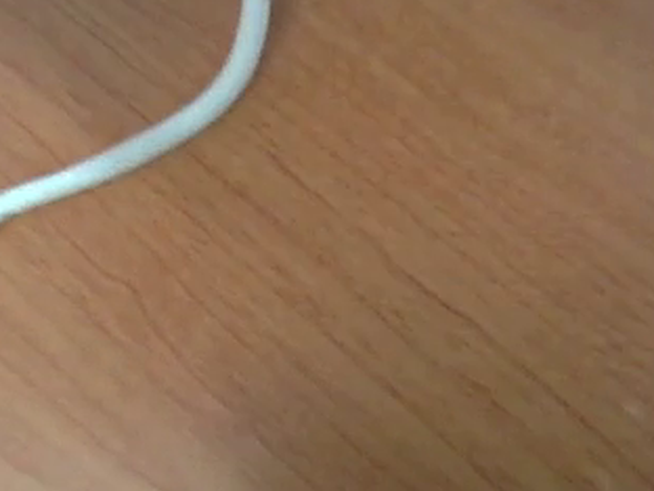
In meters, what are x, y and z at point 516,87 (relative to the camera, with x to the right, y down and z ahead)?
(0.036, -0.030, 0.162)

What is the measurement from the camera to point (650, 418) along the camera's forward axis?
0.14 m

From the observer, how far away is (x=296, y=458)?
0.15m

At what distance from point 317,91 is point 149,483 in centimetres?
8.4

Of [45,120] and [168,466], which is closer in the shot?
[168,466]

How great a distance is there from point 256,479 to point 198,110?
0.08 metres

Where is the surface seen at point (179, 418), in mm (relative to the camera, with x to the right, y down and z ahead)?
(-28, 33, 154)

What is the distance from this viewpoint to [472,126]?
16.1 centimetres

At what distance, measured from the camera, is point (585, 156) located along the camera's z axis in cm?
15.6

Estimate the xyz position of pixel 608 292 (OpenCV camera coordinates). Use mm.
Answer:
(50, 9, 148)

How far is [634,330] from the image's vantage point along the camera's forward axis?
0.476 feet

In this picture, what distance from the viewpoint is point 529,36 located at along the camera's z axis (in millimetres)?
165

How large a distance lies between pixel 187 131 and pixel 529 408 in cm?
8.7

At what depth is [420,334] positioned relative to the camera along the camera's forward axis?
151mm

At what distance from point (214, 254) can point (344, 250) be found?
0.03 metres

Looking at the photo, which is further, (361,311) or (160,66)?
(160,66)

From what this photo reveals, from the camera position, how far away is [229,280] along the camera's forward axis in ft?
0.53

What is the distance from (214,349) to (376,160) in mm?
48

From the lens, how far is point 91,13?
0.18 m

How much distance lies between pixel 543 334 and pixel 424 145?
4.3 cm

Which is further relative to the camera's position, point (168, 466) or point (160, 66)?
point (160, 66)
